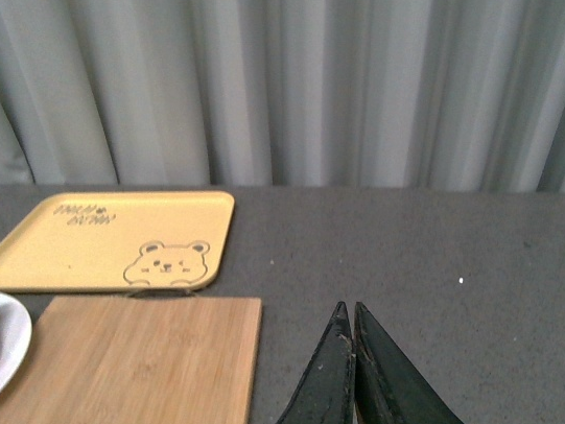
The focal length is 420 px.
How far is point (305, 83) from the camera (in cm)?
65.3
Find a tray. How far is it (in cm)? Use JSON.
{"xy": [96, 242], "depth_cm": 58.3}
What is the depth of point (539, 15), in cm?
59.5
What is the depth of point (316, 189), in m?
0.724
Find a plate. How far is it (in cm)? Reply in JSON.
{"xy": [5, 331], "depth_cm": 41.9}
